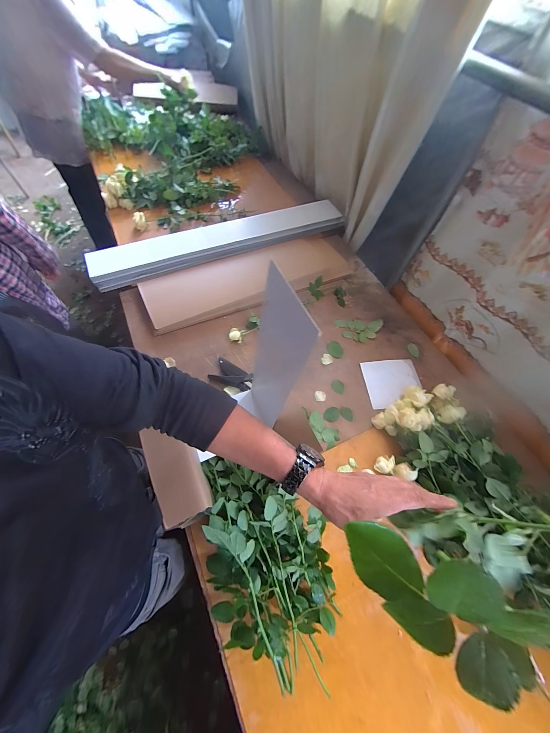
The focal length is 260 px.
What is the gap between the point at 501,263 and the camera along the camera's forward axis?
0.63 m

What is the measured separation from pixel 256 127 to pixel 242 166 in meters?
0.31

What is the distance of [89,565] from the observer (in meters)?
0.23

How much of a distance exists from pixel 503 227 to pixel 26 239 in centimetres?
138.1

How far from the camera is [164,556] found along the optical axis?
50.2 cm

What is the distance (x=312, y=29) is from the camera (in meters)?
0.85

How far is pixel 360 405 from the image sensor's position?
744mm

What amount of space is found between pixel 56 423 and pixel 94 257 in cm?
84.6

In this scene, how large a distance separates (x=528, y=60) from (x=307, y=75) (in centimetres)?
84.2

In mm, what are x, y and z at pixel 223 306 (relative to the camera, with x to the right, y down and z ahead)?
(-166, -194, 830)

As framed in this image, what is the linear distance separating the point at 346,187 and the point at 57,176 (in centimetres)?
214.9

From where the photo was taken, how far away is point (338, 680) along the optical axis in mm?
485

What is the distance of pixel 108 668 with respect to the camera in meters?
0.94

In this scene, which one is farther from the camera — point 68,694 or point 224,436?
point 68,694

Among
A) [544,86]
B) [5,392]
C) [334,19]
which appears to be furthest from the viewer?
[334,19]

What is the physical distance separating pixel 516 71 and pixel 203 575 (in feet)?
3.92

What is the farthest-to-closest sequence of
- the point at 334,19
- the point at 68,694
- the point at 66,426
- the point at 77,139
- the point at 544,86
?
the point at 77,139 → the point at 68,694 → the point at 334,19 → the point at 544,86 → the point at 66,426

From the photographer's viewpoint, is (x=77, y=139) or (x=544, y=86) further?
(x=77, y=139)

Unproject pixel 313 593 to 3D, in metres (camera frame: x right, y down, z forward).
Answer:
(0.075, 0.442, 0.500)

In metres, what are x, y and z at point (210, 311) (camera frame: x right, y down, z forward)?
(-0.205, -0.177, 0.824)

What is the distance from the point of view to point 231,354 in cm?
79.3

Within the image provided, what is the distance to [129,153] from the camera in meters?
1.18

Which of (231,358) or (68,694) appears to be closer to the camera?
(231,358)
